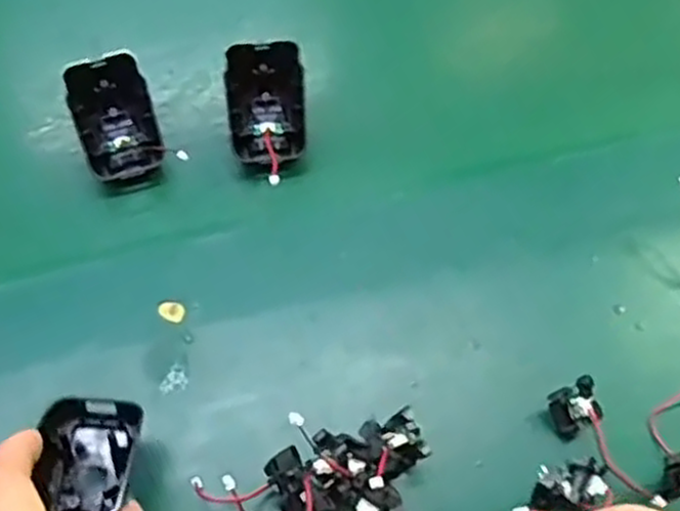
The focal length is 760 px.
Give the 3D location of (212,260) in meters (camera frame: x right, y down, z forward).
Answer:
(-0.066, 0.003, 0.392)

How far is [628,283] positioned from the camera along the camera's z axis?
0.397 m

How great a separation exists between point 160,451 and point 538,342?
0.615ft

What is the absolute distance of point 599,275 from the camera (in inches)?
15.77

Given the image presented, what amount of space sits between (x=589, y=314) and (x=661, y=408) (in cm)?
5.4

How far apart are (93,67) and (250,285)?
155 millimetres

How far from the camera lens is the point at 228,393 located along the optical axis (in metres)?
0.358

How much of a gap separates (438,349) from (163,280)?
0.142 m

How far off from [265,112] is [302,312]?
0.130 metres

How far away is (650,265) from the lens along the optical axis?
1.323 feet

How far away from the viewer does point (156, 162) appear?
16.77 inches

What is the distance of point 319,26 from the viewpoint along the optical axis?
0.912 meters

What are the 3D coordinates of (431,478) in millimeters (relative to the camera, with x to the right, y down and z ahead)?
(41, 100, 343)

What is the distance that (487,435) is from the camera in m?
0.352

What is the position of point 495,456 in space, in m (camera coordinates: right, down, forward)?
(0.070, 0.091, 0.348)

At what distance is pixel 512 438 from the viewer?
1.151 ft

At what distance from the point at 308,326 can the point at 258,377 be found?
3.6 centimetres

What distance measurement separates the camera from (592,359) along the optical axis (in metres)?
0.373
